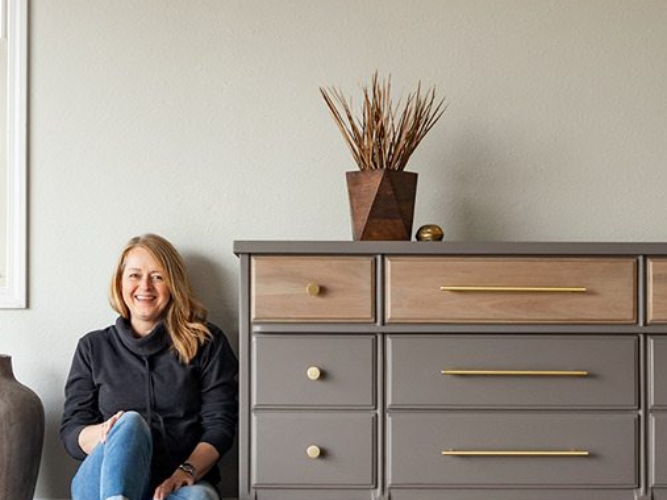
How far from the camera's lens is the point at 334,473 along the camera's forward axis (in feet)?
10.3

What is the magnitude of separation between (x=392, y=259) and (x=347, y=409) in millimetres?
438

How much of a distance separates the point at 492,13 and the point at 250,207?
3.33ft

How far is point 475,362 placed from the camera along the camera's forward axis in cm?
314

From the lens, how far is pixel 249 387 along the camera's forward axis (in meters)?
3.15

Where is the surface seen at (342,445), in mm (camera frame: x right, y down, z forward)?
(26, 544, 3126)

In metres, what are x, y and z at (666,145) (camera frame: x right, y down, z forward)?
(1.09, -0.34, 3.64)

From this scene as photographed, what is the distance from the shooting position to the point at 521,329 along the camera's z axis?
124 inches

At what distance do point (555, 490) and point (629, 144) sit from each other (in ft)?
3.93

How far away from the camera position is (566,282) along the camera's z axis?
3150 millimetres

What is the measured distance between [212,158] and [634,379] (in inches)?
59.0

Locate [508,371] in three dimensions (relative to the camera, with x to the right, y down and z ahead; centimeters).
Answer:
(49, 34, 314)

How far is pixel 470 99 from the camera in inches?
144

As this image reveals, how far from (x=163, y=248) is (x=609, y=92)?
1530mm

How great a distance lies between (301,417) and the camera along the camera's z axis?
3.13m

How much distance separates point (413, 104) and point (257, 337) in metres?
0.99

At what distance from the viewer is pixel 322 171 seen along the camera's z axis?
12.0ft

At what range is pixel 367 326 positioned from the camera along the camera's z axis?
314 cm
